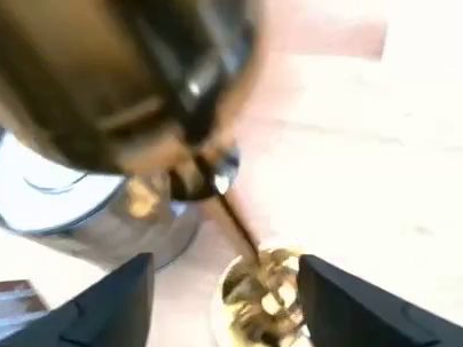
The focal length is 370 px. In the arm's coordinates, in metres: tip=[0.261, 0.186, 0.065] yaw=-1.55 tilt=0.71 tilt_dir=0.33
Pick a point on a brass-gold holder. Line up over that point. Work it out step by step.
Brass-gold holder: pixel (272, 315)
Spot straight below the gripper: (257, 289)
Gap right in the picture ≈ 0.007 m
Gap up in the picture ≈ -0.012 m
Picture right, in the arm's axes = (cos(yaw), sin(yaw)) = (cos(-1.55), sin(-1.55)) = (0.021, -1.000)
Picture up, in the arm's axes = (-sin(yaw), cos(yaw)) = (1.000, 0.021)
Move = gap right · picture right + gap up · picture up = 0.007 · (0.021, -1.000) + (-0.012) · (1.000, 0.021) = (-0.012, -0.007) m
Goal = tip + move = (0.261, 0.186) + (-0.012, -0.007) = (0.249, 0.179) m
Length of the move = √((-0.012)² + (-0.007)²) = 0.014 m
Lined up before moving (within 0.02 m)? 0.014 < 0.02, so yes
